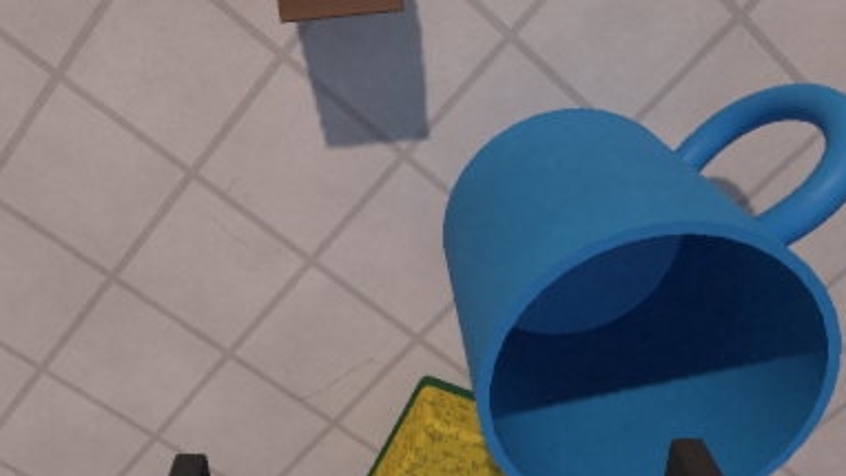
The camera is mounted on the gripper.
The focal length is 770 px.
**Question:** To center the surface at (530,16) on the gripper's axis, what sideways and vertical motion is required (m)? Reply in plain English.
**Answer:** Aligning the claw with the surface at (530,16) in the gripper frame takes 0.035 m right and 0.069 m up.

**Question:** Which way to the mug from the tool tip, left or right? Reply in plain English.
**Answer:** In the photo, the mug is found to the right of the gripper.

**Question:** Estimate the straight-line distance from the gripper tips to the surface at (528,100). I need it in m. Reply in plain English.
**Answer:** Straight-line range from the fingertips to the surface at (528,100): 0.138 m.

